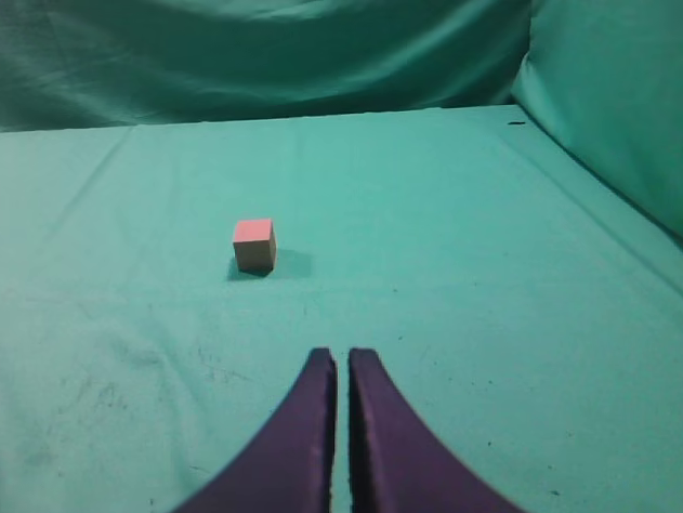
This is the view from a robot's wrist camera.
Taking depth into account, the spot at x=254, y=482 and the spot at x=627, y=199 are 49.7 centimeters apart.
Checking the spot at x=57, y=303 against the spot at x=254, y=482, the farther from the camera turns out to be the spot at x=57, y=303.
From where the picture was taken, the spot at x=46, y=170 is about 61.5 centimeters away.
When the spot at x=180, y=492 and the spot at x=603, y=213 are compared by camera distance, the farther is the spot at x=603, y=213.
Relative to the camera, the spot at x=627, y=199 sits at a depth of 47.9 centimeters.
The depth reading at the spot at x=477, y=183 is 52.1 centimeters.
